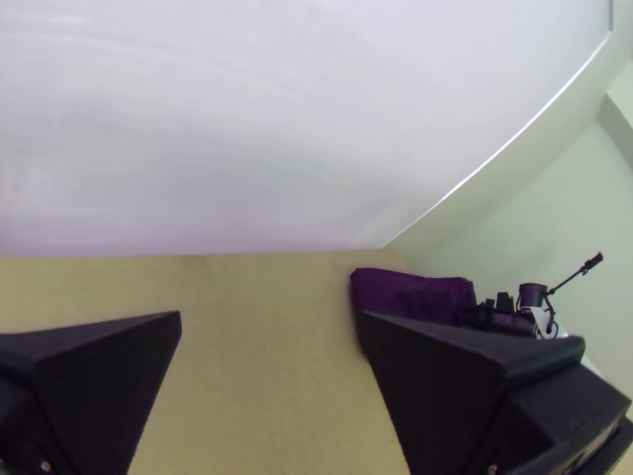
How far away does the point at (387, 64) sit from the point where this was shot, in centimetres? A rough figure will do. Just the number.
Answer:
43
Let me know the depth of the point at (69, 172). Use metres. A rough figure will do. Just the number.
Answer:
0.32
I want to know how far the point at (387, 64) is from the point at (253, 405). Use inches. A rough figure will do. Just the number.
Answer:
22
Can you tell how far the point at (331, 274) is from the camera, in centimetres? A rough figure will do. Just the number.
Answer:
61
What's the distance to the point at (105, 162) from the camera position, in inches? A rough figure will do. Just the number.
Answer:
13
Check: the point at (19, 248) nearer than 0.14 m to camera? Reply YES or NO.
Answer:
NO
